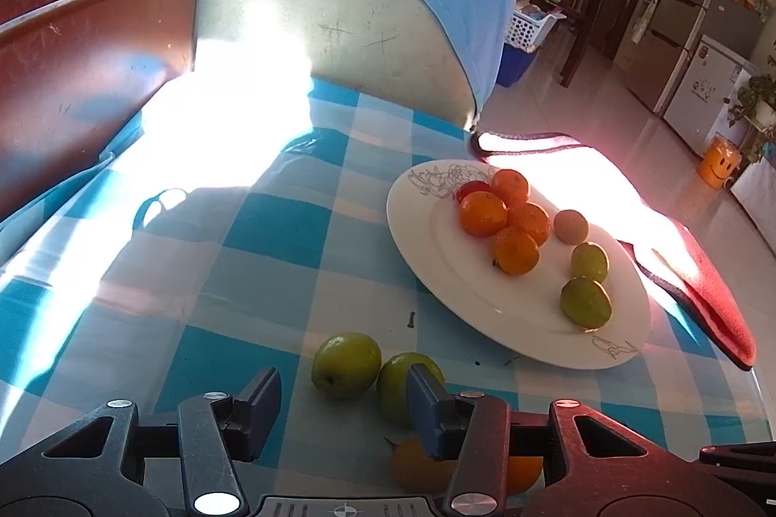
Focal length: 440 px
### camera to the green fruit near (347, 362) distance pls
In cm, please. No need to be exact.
18

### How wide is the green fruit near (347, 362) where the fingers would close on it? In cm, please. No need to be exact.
3

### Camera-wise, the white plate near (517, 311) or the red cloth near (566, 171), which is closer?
white plate

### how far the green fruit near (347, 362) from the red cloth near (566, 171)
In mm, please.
319

